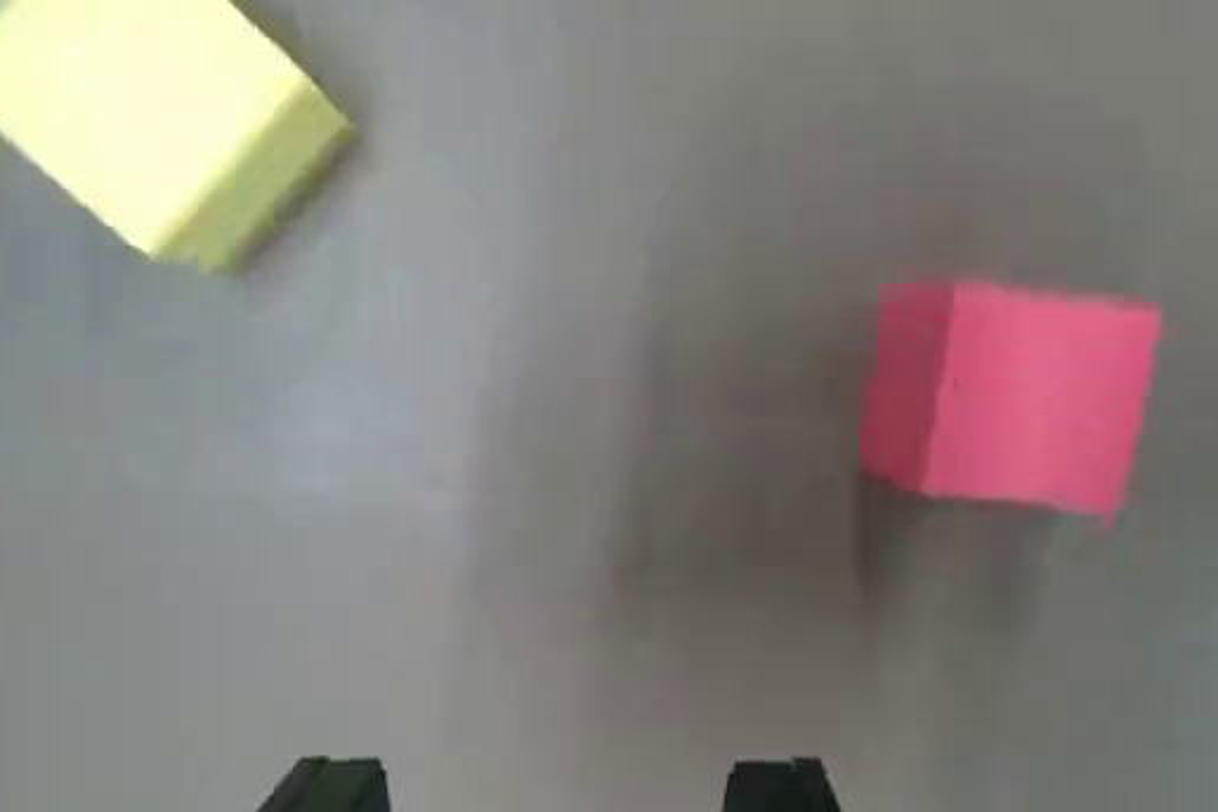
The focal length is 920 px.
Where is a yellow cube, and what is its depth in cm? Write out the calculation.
Pixel: (107, 60)
Endpoints: (64, 188), (228, 2)
Apparent span = sqrt((228 - 64)**2 + (188 - 2)**2) = 248 px
Physical span ~ 6.2 cm
Distance from the camera = focal length * physical span / apparent span = 920 * 6.2 / 248 = 23.0 cm
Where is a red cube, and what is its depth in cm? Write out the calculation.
Pixel: (1004, 390)
Endpoints: (870, 378), (1140, 412)
Apparent span = sqrt((1140 - 870)**2 + (412 - 378)**2) = 272 px
Physical span ~ 7.9 cm
Distance from the camera = focal length * physical span / apparent span = 920 * 7.9 / 272 = 26.7 cm
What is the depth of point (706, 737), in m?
0.328
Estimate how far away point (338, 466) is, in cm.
30.0
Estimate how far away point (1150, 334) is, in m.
0.254
